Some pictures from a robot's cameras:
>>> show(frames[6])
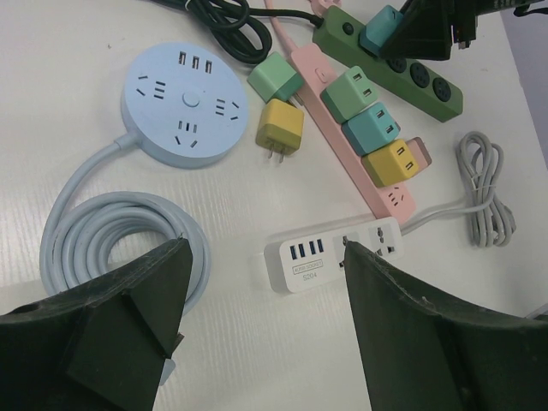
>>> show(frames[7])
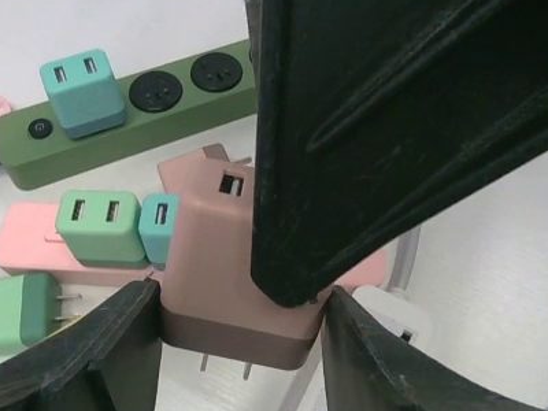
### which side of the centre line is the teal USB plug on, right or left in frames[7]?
left

